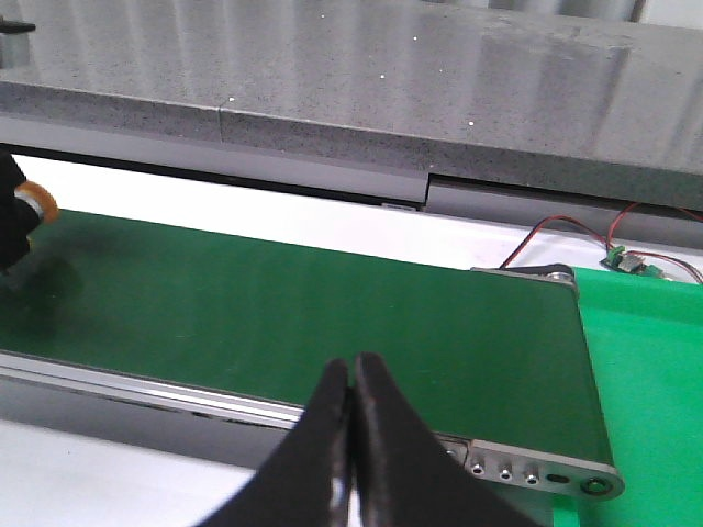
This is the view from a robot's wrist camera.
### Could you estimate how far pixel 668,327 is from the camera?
47.1 cm

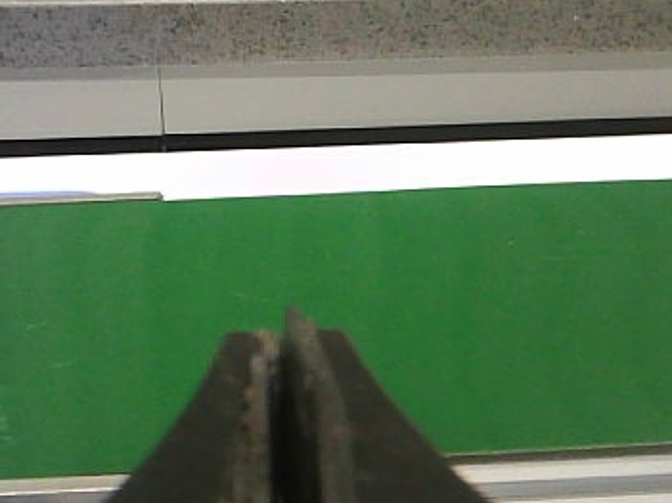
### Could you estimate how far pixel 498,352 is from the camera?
30.6 cm

